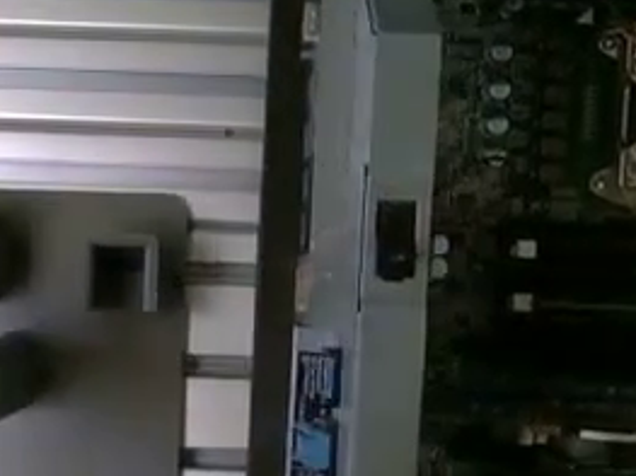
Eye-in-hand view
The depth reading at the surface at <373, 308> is 237 mm.
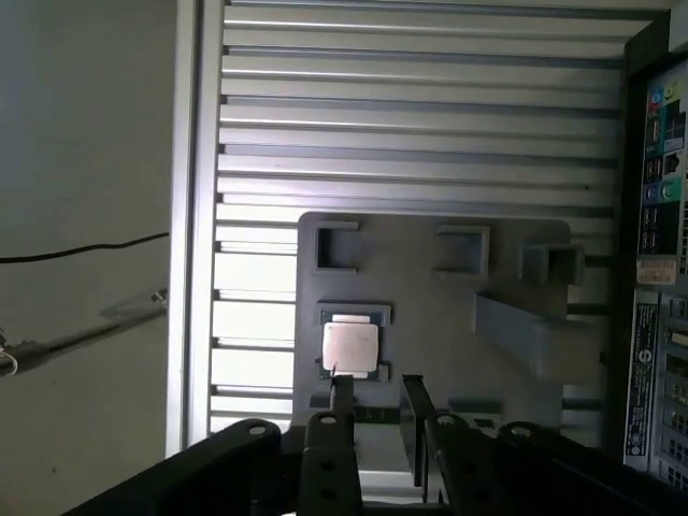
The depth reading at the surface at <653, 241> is 308 mm.
